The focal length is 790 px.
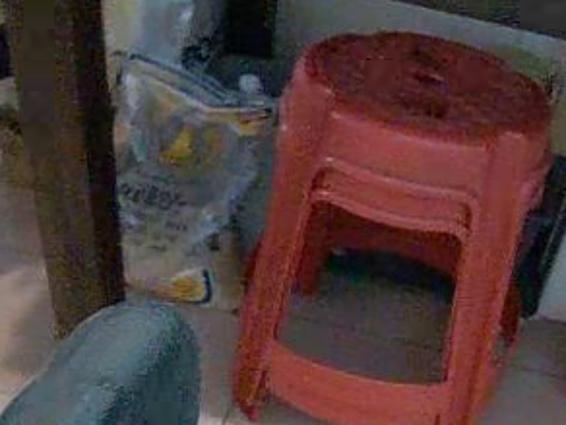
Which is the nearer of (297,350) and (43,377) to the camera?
(43,377)

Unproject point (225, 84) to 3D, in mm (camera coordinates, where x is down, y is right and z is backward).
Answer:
(-182, -77, -1197)

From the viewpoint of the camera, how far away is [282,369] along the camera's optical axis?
0.968 meters

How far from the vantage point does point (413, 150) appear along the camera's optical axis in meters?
0.800

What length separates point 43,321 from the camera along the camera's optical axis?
1.187 m

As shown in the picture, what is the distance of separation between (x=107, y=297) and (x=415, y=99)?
413 mm

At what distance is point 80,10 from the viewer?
737 millimetres

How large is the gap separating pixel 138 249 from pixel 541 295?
2.089 ft

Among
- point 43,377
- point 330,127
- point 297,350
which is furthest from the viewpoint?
point 297,350

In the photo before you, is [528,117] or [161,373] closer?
[161,373]

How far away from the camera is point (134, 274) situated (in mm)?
1218

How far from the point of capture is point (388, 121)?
0.813 metres

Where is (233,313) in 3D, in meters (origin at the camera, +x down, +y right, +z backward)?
(0.154, -0.072, -1.214)

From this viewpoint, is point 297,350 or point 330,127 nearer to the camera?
point 330,127

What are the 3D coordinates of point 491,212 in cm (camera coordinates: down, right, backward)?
(-0.1, 22.1, -82.0)

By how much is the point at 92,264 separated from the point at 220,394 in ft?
0.963

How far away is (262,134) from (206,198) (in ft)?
0.443

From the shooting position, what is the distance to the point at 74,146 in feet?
2.670

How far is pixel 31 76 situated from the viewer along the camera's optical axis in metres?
0.787

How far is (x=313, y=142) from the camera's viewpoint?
0.850m

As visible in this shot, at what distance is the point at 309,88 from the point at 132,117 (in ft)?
1.211

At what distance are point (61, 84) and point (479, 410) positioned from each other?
61.7 cm

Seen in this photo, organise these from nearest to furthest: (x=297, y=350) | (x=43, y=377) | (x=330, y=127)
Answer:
(x=43, y=377)
(x=330, y=127)
(x=297, y=350)
